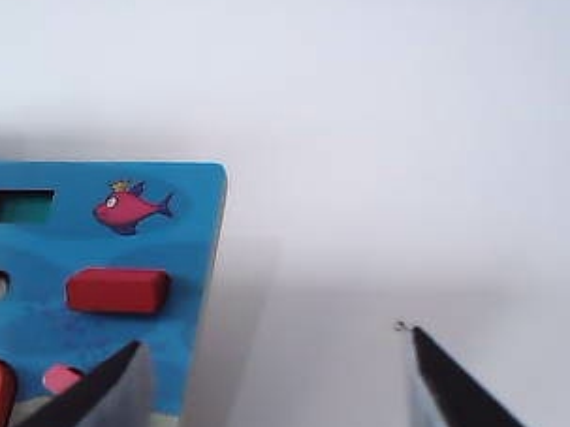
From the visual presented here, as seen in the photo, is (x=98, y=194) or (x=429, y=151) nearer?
(x=98, y=194)

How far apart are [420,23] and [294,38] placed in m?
0.072

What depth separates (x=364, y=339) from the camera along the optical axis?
328 mm

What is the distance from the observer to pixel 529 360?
0.308 m

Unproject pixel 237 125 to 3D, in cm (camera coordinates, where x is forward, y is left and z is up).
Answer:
(44.3, 2.4, 4.6)

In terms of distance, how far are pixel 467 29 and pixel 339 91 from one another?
84mm

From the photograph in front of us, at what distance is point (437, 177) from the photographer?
386mm

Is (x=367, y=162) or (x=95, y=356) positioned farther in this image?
(x=367, y=162)

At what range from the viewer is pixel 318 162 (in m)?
0.409

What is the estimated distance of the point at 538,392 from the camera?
0.975ft

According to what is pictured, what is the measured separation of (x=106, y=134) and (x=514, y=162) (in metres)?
0.213

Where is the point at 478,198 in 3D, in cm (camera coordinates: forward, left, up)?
(37.2, -8.5, 0.7)

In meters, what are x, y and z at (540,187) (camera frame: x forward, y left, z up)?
(0.370, -0.112, 0.012)

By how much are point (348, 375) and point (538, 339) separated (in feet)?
0.235

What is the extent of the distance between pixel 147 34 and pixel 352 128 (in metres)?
0.168

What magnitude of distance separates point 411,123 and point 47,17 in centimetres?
26.8

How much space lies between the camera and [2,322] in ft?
1.000

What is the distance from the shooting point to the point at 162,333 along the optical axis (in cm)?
29.1

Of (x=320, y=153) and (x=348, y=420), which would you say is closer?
(x=348, y=420)

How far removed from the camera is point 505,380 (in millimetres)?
303

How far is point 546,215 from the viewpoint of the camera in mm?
357
